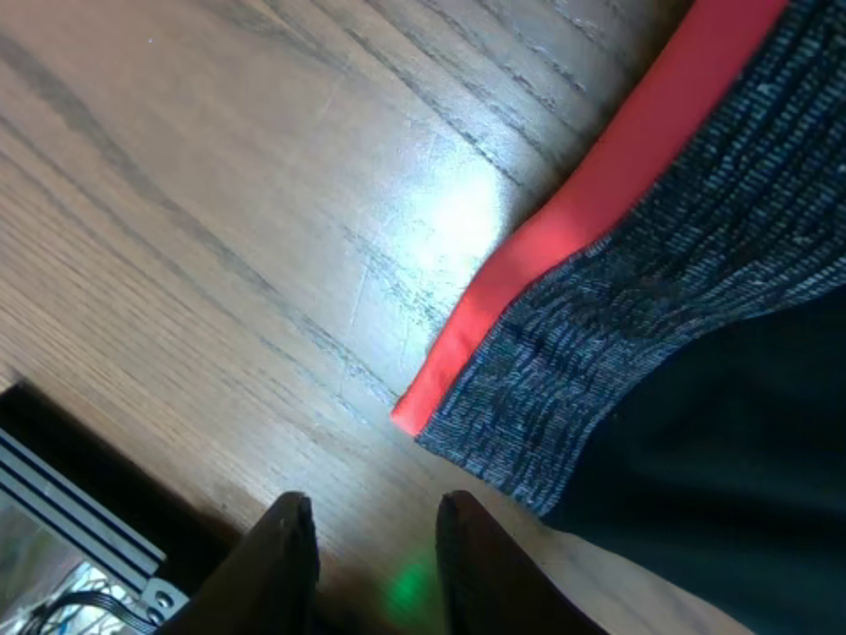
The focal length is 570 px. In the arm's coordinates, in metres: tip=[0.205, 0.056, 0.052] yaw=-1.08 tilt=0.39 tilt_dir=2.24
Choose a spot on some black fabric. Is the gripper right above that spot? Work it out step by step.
Black fabric: at (753, 484)
Where the gripper would land: (467, 336)
Error right in the image ≈ 0.071 m
Error up in the image ≈ -0.021 m
Image right, in the arm's axes = (cos(yaw), sin(yaw)) = (cos(-1.08), sin(-1.08)) = (0.471, -0.882)
Image up, in the arm's axes = (-sin(yaw), cos(yaw)) = (0.882, 0.471)
Move = error right × image right + error up × image up = 0.071 × (0.471, -0.882) + (-0.021) × (0.882, 0.471) = (0.015, -0.073) m
New position = tip + move = (0.205, 0.056) + (0.015, -0.073) = (0.220, -0.017) m
Length of the move = √(0.015² + (-0.073)²) = 0.075 m
Lined up (within 0.02 m)? 0.075 ≥ 0.02, so no
